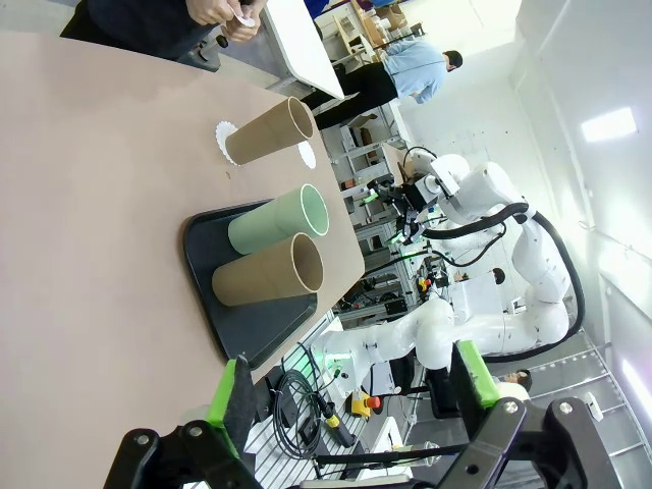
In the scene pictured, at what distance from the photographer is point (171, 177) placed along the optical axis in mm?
535

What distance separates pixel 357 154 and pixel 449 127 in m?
2.70

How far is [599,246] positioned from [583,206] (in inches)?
22.25

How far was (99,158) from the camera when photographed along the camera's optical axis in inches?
16.26

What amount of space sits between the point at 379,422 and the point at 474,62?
4517 mm

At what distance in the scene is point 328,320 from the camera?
117.3cm

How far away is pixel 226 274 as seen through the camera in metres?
0.55

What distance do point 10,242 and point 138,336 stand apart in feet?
0.65

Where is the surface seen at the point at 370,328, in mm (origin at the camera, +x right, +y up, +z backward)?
(133, -241, -1092)

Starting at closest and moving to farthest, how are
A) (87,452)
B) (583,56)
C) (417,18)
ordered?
(87,452) < (583,56) < (417,18)

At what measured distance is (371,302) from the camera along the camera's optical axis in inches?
114.90

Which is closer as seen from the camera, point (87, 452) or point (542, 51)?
point (87, 452)

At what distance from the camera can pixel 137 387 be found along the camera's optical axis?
385mm

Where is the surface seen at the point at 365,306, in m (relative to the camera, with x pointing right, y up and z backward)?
(0.312, -0.459, -2.915)

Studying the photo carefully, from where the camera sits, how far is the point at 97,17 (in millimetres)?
572

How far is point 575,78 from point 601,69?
612mm

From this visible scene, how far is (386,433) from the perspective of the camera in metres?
1.23

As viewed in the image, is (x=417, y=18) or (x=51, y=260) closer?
(x=51, y=260)

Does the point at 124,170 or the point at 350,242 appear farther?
the point at 350,242

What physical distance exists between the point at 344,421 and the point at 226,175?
2.787 feet

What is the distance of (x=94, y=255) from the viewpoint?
0.38 m

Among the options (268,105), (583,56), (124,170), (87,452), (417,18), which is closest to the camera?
(87,452)

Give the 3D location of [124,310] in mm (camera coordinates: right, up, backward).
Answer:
(-248, -76, -403)
